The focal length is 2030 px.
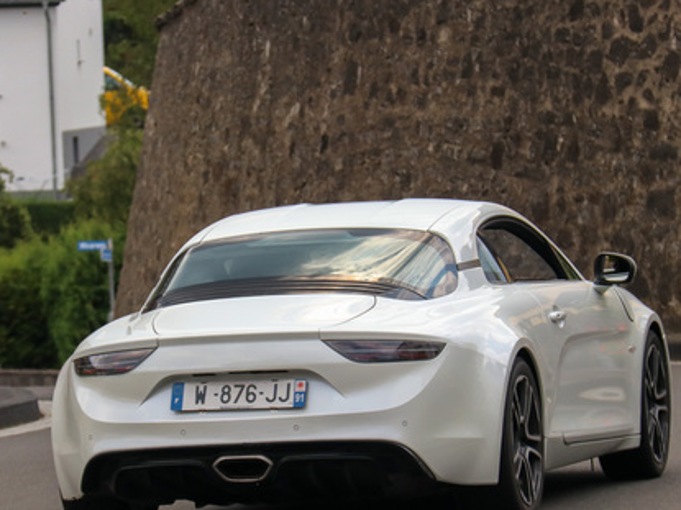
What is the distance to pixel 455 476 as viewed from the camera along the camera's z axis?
7.67 m

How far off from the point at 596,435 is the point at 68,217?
47.9 m

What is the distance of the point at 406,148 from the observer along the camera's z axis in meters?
25.3

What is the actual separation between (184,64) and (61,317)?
419 inches

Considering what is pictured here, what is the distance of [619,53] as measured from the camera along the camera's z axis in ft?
76.9

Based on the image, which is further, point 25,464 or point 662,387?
point 25,464

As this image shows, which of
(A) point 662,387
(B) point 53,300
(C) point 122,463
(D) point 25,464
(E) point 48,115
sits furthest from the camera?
(E) point 48,115

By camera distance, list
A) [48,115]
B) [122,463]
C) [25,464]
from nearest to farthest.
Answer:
[122,463] → [25,464] → [48,115]

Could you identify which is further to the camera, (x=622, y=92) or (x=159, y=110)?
(x=159, y=110)

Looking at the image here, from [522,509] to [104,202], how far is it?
133 feet

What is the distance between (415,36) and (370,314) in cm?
1768

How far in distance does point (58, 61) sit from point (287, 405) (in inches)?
2378

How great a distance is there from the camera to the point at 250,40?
90.9 feet

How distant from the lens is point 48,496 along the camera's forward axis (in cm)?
1036

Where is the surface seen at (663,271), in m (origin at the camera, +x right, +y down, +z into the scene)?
(3.61, 0.18, 22.75)

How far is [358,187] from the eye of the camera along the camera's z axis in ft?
84.9

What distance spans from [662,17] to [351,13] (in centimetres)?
457

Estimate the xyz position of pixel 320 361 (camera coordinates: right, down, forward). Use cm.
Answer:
(-7, 40, 760)

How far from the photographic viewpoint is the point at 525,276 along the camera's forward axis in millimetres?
9478

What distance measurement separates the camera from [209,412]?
25.2ft

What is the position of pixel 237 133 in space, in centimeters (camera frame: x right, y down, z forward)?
(-143, -167, 2797)

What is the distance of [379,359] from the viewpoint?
7612 millimetres

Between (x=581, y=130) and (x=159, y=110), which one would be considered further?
(x=159, y=110)
